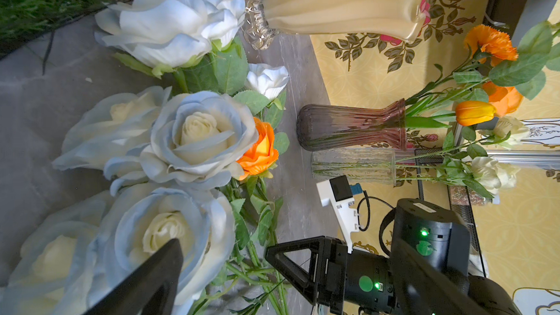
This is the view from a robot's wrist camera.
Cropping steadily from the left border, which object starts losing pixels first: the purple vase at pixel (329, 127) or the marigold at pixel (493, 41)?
the purple vase
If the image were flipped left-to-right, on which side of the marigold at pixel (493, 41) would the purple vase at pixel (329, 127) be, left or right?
right
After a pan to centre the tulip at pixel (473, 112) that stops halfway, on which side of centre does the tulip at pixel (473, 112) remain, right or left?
right
